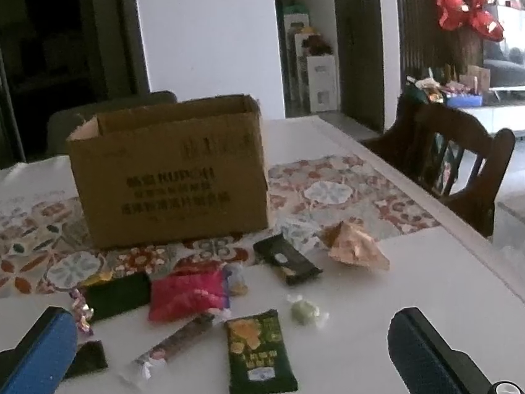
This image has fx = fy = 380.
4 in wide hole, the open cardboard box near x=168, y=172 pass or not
No
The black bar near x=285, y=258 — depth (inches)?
16.0 in or so.
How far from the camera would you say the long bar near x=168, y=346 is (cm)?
Somewhere near 30.3 cm.
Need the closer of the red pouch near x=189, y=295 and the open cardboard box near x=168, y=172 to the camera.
the red pouch
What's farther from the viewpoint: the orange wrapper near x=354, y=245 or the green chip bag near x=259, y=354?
The orange wrapper sits farther back.
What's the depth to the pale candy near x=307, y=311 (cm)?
About 33.0 cm from the camera.
